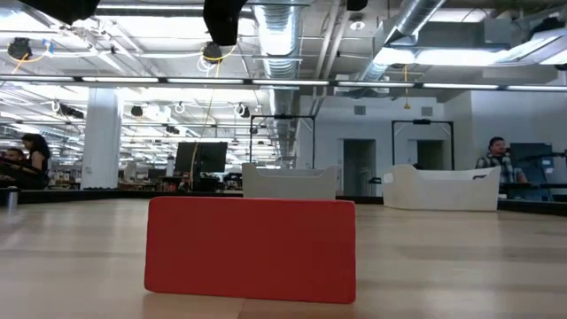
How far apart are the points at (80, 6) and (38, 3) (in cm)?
4.7
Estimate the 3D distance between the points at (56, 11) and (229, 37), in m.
0.171
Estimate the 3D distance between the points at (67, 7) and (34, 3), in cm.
5.1
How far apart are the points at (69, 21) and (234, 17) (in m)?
0.176
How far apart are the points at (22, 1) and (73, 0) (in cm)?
6.0
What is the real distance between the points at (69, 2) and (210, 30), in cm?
12.2
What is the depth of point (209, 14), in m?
0.290
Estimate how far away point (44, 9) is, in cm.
28.2
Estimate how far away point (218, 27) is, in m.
0.296
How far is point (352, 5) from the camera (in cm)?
30.0
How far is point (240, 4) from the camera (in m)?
0.277
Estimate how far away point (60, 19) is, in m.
0.299
